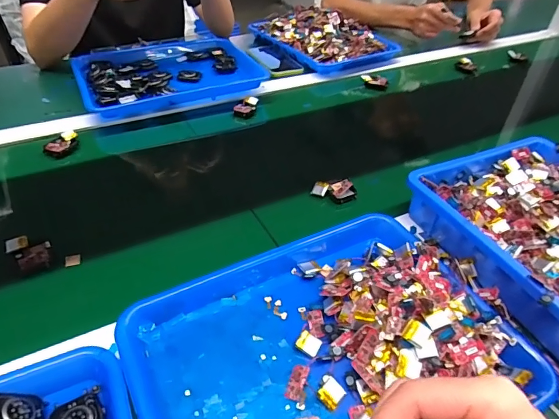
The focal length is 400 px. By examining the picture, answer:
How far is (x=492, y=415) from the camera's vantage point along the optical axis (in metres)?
0.193

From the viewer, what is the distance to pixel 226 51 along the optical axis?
850mm

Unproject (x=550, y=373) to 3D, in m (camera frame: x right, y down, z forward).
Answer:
(0.237, 0.144, 0.359)

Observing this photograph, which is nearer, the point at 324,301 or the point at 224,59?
the point at 324,301

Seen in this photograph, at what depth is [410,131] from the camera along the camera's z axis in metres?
1.344

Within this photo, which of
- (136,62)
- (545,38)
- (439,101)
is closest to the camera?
(136,62)

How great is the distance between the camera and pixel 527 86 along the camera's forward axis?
1229mm

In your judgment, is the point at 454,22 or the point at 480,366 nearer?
the point at 480,366

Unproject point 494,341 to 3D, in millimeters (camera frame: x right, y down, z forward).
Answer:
(200, 123, 380)

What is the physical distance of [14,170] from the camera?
0.851 metres

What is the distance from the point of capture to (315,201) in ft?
1.835

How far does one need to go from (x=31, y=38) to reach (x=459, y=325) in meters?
0.846

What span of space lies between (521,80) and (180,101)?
3.425ft

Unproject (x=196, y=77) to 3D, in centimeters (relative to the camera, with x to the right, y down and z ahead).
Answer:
(-15.7, -25.1, 76.4)

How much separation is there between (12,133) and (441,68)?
0.986m

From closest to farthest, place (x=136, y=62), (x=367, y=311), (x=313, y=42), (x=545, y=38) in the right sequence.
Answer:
(x=367, y=311), (x=136, y=62), (x=313, y=42), (x=545, y=38)

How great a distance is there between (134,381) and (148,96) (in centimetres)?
50.0

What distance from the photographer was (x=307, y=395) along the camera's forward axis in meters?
0.344

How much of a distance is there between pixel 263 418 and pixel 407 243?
0.805ft

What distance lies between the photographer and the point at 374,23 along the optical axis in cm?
105.5

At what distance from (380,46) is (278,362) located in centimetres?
74.9

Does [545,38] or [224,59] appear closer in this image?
[224,59]

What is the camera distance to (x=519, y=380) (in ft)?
1.187
